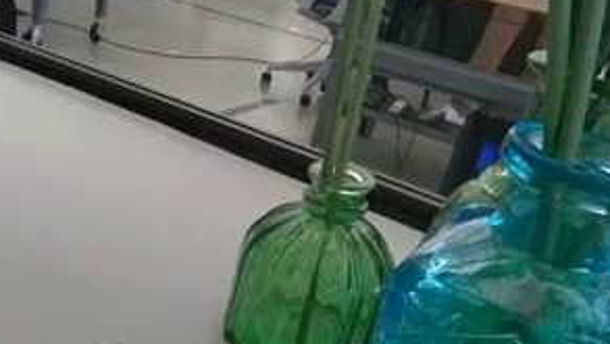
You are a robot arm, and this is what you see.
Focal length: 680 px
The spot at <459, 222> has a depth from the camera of 20.1 centimetres.
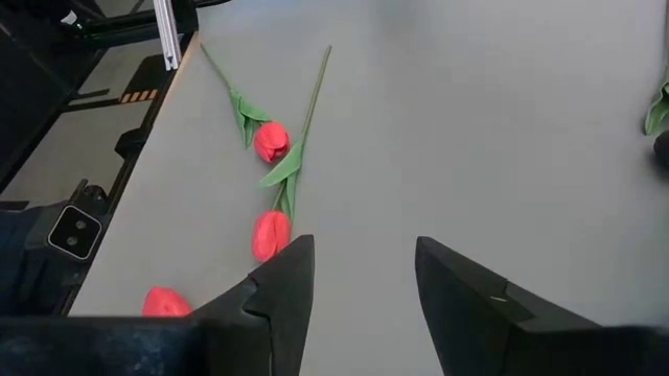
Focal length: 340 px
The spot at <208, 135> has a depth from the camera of 41.0 centimetres.
